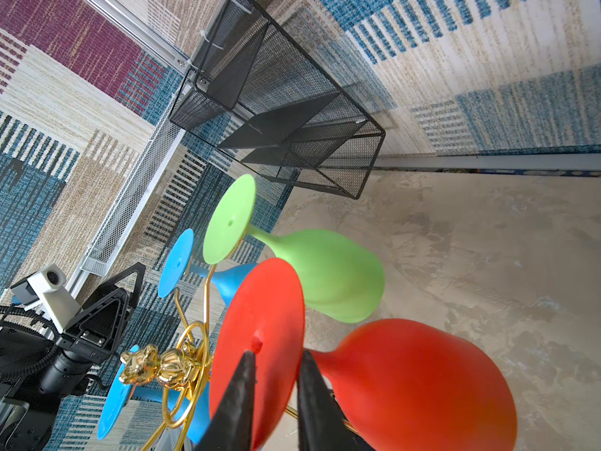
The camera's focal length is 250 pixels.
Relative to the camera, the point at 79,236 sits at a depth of 0.56m.
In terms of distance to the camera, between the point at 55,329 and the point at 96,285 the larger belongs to the point at 96,285.
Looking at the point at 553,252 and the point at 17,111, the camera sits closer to the point at 553,252.
